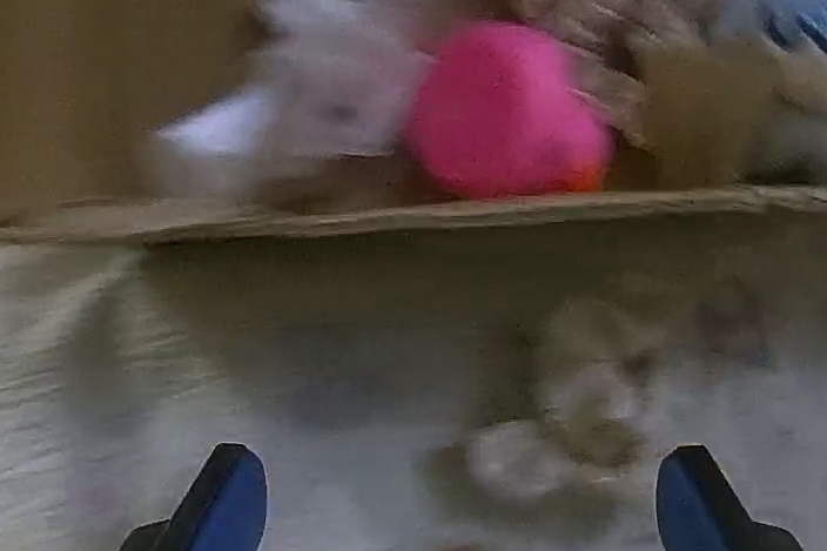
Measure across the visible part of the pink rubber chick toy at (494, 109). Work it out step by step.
Physical size: about 4.5 cm
Opposite edges: (411, 116), (587, 102)
Size in the image = sqrt((587 - 411)^2 + (116 - 102)^2) = 177 px
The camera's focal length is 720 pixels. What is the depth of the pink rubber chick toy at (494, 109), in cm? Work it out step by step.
Depth = focal length * physical size / size in the image = 720 * 4.5 / 177 = 18.3 cm
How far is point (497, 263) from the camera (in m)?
0.181
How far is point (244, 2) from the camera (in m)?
0.191
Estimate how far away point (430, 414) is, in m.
0.167
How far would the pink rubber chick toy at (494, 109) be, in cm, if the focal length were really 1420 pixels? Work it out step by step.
Depth = focal length * physical size / size in the image = 1420 * 4.5 / 177 = 36.1 cm
